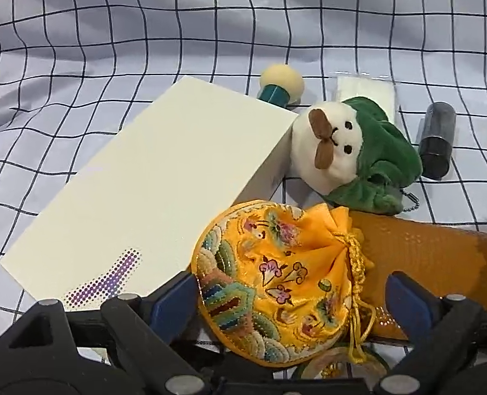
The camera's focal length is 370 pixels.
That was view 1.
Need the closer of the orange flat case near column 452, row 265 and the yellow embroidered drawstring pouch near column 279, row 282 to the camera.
yellow embroidered drawstring pouch
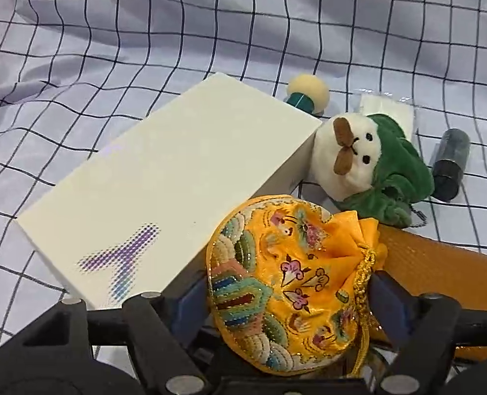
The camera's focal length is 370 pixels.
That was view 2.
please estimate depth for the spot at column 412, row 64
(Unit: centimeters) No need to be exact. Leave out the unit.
33
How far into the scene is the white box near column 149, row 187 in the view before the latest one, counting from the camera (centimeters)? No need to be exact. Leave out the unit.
19
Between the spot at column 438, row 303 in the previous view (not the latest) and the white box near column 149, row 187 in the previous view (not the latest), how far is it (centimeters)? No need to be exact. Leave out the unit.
15
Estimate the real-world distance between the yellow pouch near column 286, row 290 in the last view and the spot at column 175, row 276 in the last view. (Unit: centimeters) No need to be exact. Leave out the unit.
6
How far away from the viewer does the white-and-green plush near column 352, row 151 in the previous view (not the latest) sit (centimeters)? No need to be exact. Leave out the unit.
20
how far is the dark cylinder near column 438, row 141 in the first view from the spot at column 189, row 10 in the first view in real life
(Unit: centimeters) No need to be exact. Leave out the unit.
24
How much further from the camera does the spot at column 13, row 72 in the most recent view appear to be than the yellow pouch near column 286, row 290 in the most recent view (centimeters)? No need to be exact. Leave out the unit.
18
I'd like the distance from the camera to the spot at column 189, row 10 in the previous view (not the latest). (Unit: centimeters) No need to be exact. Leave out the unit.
30
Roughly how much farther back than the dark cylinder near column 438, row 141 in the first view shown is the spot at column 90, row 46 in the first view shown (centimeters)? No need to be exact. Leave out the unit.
8
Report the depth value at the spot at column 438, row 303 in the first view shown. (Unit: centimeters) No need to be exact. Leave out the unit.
9
